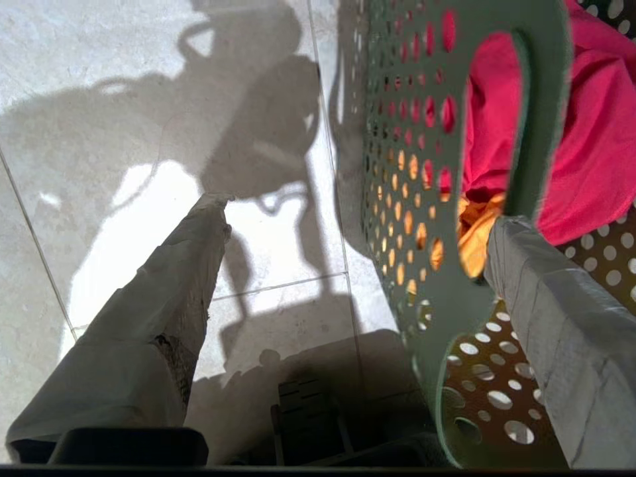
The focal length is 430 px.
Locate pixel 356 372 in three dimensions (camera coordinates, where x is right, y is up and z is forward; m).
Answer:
(0.057, -0.200, 0.639)

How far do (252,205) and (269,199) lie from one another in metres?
0.023

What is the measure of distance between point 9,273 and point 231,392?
315 mm

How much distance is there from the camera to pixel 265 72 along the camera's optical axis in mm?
505

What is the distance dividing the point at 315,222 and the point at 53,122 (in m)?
0.321

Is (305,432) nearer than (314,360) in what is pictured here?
Yes

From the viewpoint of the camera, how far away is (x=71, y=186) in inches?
19.45

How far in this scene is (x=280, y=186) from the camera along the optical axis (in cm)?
54.4

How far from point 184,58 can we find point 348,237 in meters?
0.293

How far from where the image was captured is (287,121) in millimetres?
525

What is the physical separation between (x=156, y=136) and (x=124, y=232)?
4.79 inches

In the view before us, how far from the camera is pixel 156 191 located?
51.5 centimetres

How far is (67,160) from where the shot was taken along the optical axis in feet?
1.595

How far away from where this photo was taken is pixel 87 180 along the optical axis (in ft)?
1.626

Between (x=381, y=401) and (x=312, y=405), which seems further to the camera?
(x=381, y=401)

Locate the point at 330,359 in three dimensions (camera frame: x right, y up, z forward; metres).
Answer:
(0.017, -0.176, 0.624)

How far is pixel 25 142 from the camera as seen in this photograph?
47.3 centimetres

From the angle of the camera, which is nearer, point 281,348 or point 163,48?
point 163,48

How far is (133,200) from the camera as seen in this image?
512 mm

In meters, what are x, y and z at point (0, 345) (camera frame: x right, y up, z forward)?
(-0.391, -0.132, 0.524)

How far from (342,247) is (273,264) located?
0.094 metres
